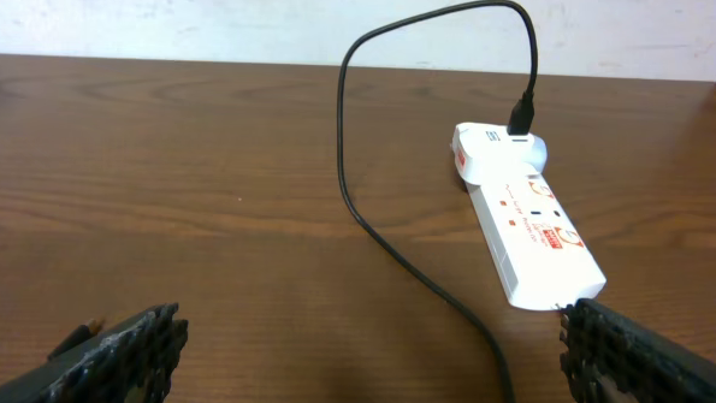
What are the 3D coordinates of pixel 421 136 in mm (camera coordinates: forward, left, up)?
(409, -67, 68)

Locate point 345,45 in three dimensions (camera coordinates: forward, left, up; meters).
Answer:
(0.546, 0.016, 0.220)

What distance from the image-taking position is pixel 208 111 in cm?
45.2

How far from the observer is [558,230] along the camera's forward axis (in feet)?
0.86

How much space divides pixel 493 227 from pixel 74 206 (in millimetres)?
334

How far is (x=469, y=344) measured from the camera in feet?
0.75

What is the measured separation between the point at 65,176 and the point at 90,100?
16.4 centimetres

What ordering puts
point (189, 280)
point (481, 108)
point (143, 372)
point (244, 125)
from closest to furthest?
point (143, 372) < point (189, 280) < point (244, 125) < point (481, 108)

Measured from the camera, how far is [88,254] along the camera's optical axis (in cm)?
28.2

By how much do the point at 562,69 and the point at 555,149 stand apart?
0.23 m

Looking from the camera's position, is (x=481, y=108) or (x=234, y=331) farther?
(x=481, y=108)

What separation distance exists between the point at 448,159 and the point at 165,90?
1.199ft

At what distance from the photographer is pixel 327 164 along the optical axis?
0.37m

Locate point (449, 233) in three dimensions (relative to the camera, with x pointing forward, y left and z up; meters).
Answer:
(0.298, -0.070, -0.025)

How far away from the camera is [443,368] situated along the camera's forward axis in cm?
21.7

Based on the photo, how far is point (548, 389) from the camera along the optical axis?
0.678 ft

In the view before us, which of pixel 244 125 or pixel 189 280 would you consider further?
pixel 244 125

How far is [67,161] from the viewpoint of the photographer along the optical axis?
37.1cm

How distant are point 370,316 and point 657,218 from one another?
27.1cm

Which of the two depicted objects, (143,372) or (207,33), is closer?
(143,372)

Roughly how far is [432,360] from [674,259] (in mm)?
217

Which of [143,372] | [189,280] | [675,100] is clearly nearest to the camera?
[143,372]

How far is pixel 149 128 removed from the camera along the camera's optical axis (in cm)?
42.2
